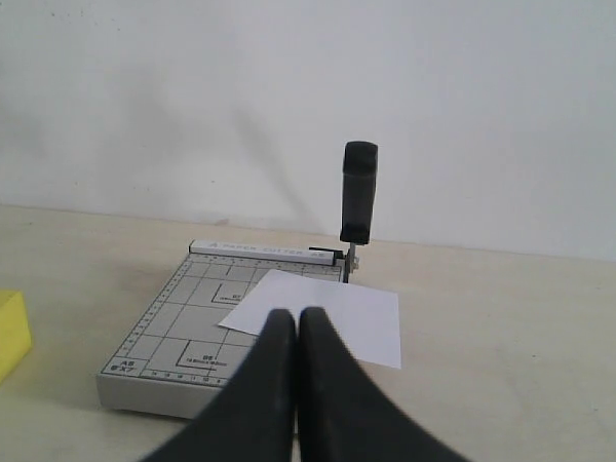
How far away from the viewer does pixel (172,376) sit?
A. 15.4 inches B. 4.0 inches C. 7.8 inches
A. 15.4 inches
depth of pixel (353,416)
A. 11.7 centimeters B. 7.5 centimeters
B. 7.5 centimeters
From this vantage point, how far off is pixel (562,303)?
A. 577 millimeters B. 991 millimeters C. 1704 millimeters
A. 577 millimeters
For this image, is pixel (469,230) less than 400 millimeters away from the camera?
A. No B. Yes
A. No
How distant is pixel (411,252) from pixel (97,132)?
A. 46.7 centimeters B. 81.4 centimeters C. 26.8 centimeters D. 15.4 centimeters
A. 46.7 centimeters
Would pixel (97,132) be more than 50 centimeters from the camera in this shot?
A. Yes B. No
A. Yes
